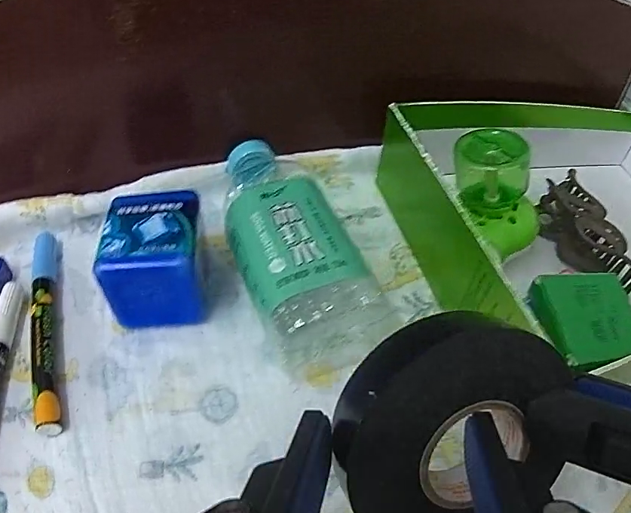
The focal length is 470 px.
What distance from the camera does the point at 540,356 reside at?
0.361 ft

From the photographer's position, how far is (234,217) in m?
0.24

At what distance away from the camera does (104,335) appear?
244 mm

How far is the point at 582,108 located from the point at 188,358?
13.63 inches

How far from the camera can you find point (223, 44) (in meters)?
0.25

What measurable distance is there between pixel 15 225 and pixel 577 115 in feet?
1.42

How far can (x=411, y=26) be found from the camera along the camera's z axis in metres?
0.27

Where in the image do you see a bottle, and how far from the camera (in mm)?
[292,261], 214 mm

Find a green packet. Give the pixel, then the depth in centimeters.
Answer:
[590, 317], 21.6 centimeters

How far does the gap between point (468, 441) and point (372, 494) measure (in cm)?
2.8

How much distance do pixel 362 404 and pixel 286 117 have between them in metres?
0.23

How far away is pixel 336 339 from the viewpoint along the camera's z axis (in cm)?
21.6

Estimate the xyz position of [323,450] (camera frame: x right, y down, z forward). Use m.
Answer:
(0.001, 0.046, 0.103)

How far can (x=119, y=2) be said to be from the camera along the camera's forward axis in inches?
8.29

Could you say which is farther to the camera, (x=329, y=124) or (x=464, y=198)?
(x=329, y=124)

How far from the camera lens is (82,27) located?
213 mm

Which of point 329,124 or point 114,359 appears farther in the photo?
point 329,124

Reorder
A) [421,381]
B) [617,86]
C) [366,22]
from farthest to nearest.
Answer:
[617,86] > [366,22] > [421,381]

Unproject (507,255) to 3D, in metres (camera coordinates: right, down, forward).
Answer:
(0.114, -0.002, 0.259)

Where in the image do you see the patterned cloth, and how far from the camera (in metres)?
(119, 495), 0.186 metres
